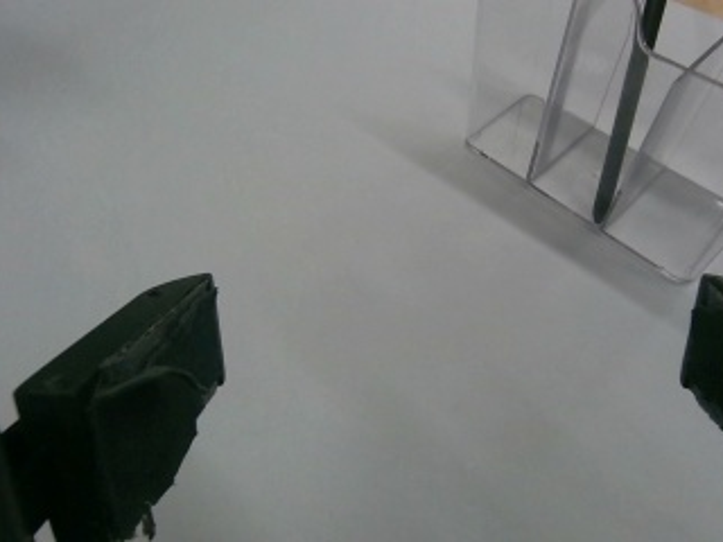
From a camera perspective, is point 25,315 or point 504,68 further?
point 25,315

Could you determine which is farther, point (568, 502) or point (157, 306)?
point (568, 502)

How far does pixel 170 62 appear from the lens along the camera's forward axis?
1.024ft

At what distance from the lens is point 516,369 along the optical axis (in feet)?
0.61

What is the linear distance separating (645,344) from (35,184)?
0.30m

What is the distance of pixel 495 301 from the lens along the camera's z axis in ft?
0.66

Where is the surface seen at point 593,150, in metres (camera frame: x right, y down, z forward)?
(0.092, -0.048, 0.187)

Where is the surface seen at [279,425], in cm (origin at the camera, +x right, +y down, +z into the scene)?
(-3.0, 5.7, 18.3)

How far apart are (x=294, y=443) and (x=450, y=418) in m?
0.06

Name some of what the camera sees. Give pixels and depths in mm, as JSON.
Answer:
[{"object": "holder", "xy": [649, 145], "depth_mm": 166}, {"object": "pen", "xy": [624, 102], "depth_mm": 164}]

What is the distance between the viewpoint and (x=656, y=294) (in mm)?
196

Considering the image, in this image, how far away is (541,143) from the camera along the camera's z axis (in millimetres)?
208

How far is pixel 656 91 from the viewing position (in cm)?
15.3

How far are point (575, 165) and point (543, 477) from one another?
125 millimetres

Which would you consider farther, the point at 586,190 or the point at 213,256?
the point at 213,256

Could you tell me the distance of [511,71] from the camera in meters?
0.20

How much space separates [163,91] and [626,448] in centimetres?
29.9

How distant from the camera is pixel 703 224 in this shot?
0.17 meters
